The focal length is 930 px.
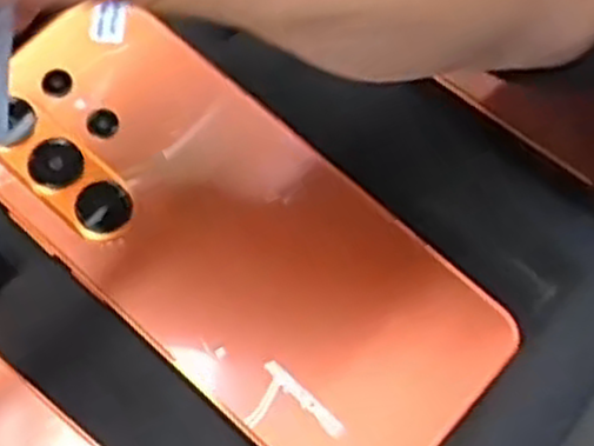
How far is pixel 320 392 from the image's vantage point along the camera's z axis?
26.2 centimetres

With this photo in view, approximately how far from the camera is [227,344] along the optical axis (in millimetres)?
263

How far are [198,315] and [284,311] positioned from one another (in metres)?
0.025

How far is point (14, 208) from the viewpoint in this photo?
0.265 metres

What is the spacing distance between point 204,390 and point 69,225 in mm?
62

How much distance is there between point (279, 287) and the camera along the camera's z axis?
10.69 inches

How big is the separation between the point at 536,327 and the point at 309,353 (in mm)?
65

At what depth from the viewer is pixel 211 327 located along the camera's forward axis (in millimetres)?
265

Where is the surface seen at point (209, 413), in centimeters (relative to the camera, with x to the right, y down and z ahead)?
(-2.5, 5.3, 25.5)

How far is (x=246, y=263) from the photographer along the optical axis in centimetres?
27.4

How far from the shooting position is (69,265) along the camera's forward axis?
10.36 inches

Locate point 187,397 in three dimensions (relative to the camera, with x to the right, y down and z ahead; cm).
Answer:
(-3.1, 4.9, 25.6)

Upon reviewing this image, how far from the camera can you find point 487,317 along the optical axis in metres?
0.274

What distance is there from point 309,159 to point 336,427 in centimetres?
8.0

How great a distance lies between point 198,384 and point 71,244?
2.15 inches

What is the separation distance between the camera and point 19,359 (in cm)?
25.4

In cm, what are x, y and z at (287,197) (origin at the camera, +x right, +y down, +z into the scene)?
(-0.4, -0.8, 27.9)
